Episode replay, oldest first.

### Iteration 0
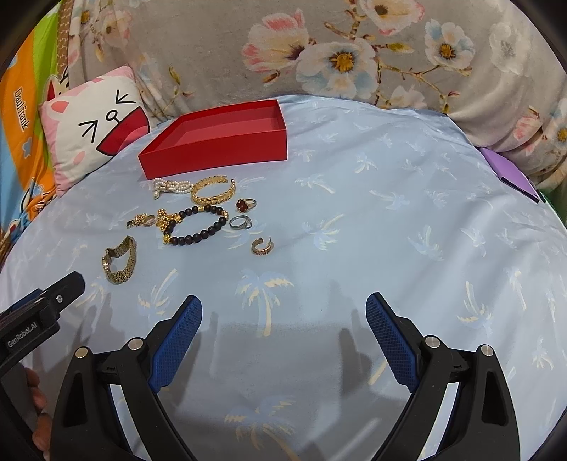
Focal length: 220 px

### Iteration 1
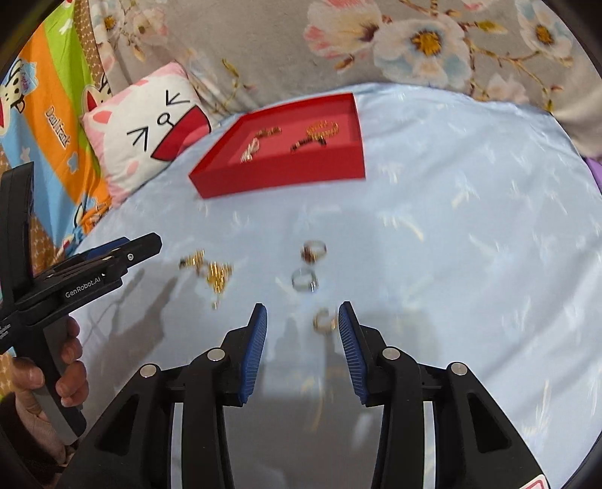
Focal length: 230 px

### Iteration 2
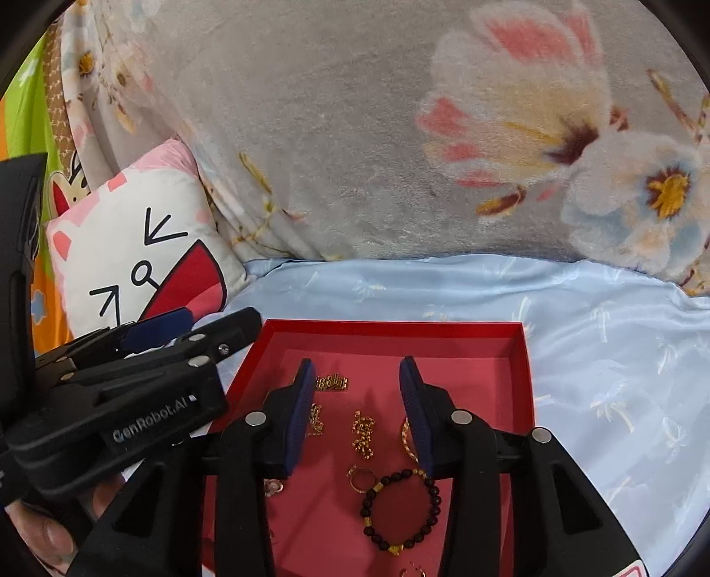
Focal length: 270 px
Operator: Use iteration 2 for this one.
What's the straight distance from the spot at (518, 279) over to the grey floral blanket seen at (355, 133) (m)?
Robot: About 0.22 metres, straight-line.
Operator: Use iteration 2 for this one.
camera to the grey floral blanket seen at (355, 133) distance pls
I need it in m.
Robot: I'd estimate 0.23 metres.
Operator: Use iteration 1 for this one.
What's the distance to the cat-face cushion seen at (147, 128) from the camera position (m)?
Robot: Roughly 0.43 metres from the viewpoint.
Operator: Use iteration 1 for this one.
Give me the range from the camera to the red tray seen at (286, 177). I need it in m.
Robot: It's 0.28 metres away.
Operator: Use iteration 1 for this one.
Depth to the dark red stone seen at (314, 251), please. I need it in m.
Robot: It's 0.21 metres away.
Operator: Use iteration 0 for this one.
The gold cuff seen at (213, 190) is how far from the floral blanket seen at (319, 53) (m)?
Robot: Roughly 0.47 metres in a straight line.
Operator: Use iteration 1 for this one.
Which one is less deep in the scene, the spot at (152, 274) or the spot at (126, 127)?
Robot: Going with the spot at (152, 274).
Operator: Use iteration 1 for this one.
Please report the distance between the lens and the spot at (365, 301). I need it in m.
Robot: Roughly 0.17 metres.
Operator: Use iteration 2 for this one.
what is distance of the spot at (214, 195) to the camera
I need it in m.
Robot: 0.42 metres, roughly.
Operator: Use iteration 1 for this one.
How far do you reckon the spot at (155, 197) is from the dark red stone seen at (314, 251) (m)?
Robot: Estimated: 0.38 metres.
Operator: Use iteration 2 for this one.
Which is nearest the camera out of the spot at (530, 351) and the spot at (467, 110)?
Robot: The spot at (467, 110) is closer to the camera.
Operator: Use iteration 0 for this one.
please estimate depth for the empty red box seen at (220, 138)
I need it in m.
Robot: 0.28 metres from the camera.
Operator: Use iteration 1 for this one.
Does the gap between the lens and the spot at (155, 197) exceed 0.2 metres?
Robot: Yes
